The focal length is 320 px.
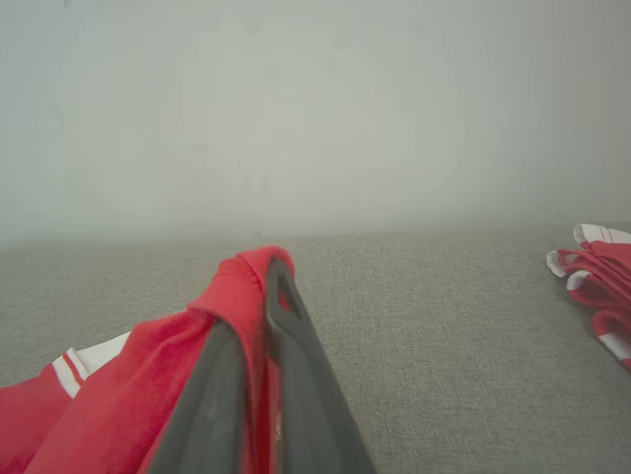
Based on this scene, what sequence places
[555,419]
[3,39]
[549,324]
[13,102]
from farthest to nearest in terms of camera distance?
[13,102], [3,39], [549,324], [555,419]

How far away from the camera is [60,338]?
0.259m

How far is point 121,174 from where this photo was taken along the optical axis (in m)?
0.448

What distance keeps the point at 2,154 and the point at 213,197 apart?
1.101 feet

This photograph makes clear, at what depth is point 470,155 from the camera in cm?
42.1

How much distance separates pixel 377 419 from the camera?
18.0cm

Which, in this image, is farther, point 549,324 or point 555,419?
point 549,324

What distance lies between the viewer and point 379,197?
17.98 inches

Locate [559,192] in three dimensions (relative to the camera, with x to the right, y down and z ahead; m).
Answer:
(0.310, -0.056, 0.443)

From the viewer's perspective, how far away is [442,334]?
0.227 m

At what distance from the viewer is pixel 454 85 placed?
380 millimetres

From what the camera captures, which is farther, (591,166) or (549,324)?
(591,166)

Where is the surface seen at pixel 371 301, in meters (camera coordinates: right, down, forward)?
(0.044, 0.052, 0.259)

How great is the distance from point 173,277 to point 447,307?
0.858 feet

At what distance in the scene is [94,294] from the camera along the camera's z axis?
12.26 inches

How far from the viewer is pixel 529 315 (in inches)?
9.23

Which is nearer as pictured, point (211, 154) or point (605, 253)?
point (605, 253)

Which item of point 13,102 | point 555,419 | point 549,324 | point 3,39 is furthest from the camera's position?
point 13,102

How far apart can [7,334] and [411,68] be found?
1.648 feet

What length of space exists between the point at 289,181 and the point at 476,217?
26.0 centimetres

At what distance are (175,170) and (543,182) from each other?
483 mm

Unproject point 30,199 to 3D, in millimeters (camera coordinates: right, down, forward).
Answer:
(-470, -65, 475)

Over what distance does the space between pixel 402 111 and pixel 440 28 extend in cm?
8.4
